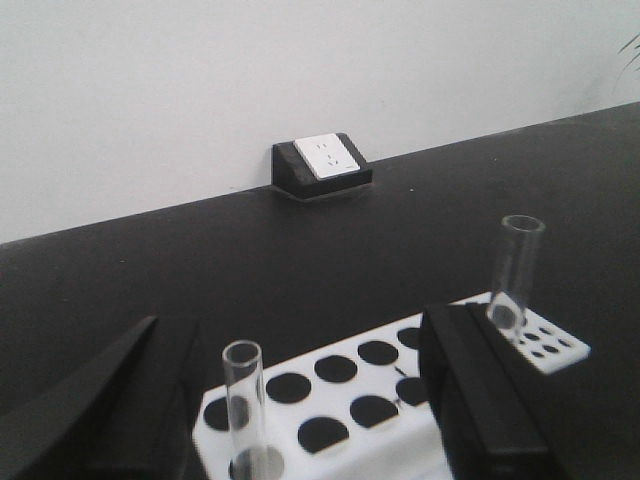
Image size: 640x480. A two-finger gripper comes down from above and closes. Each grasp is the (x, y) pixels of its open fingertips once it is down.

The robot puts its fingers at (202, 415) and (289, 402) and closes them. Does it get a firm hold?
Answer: Yes

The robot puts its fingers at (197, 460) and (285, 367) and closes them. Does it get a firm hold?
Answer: Yes

